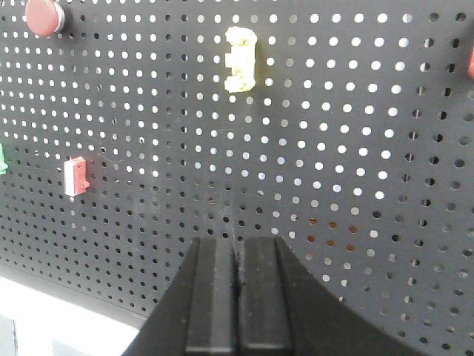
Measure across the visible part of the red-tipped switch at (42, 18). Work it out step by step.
Actual size ~ 3.7 cm
Edges: (26, 18), (64, 18)
Apparent size = 64 - 26 = 38 px
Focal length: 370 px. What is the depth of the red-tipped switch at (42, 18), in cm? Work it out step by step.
Depth = focal length * actual size / apparent size = 370 * 3.7 / 38 = 36.0 cm
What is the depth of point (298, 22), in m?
0.281
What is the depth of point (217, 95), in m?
0.319
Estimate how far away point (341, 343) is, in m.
0.063
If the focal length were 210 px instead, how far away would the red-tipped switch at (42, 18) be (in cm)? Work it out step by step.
Depth = focal length * actual size / apparent size = 210 * 3.7 / 38 = 20.4 cm
